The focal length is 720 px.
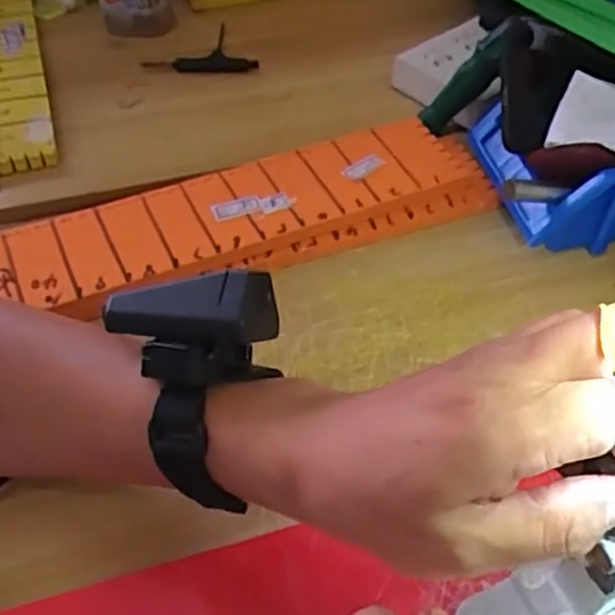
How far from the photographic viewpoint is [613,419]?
0.718 feet

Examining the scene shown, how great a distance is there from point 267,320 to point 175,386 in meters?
0.047

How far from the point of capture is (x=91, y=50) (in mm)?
692

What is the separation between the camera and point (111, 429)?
0.323 meters

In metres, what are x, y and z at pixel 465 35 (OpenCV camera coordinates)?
(0.143, -0.246, 0.649)

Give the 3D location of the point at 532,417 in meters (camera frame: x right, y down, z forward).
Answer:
(0.068, 0.033, 0.221)

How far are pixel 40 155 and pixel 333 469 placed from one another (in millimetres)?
419

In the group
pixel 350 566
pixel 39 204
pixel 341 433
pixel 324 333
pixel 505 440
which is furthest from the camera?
pixel 39 204

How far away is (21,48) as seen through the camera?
68.3 centimetres

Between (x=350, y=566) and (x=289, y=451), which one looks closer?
(x=289, y=451)

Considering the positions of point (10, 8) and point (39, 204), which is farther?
point (10, 8)

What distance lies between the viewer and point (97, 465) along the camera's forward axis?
34.2 centimetres

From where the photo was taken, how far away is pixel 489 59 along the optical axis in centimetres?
53.9

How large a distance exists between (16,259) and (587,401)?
0.385 m

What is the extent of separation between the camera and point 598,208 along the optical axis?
1.549 feet

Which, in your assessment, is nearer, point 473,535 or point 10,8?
point 473,535

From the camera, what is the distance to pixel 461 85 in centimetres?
56.1

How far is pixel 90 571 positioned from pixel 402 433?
0.740ft

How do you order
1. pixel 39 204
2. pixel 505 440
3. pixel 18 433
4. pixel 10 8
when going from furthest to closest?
pixel 10 8 > pixel 39 204 > pixel 18 433 > pixel 505 440

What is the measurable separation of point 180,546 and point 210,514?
2.2 cm

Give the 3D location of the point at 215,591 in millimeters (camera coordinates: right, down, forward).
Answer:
(-47, 144, 371)

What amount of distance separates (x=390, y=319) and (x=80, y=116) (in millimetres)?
347

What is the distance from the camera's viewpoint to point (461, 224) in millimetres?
542
